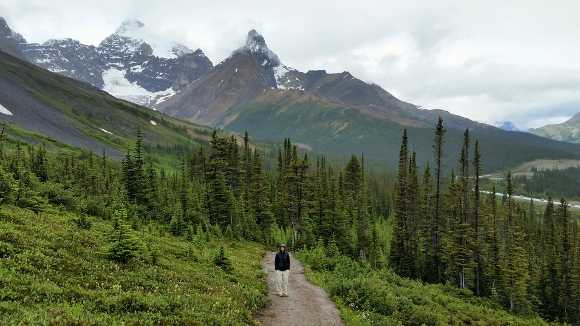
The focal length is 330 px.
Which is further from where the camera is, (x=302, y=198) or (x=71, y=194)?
(x=302, y=198)

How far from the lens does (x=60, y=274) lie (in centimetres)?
1222

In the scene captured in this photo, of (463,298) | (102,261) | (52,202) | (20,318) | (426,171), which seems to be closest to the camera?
(20,318)

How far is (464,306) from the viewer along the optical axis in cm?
3386

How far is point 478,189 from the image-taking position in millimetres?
46485

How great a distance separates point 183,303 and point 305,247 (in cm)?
3075

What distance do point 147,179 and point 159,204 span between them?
12.1 feet

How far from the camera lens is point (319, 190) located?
64.4m

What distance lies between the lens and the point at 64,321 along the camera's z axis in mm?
8220

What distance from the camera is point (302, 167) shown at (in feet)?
182

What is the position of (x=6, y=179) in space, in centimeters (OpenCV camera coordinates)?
(-2023, 123, 2483)

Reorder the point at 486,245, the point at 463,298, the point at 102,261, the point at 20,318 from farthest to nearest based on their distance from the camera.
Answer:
the point at 486,245, the point at 463,298, the point at 102,261, the point at 20,318

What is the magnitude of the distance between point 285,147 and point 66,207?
47.9 meters

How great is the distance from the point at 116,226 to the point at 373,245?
5037 centimetres

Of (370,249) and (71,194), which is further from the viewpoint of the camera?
(370,249)

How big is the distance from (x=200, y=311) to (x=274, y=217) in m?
46.3

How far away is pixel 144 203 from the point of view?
45.2m

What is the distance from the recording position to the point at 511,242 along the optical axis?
1789 inches

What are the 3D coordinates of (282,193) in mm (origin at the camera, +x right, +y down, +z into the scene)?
(-1332, 5873, 61520)

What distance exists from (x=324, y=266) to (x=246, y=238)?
1703cm

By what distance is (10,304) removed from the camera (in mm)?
8724

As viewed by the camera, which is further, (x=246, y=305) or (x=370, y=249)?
(x=370, y=249)

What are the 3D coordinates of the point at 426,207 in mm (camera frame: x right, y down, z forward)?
(22373, 7418, 52095)
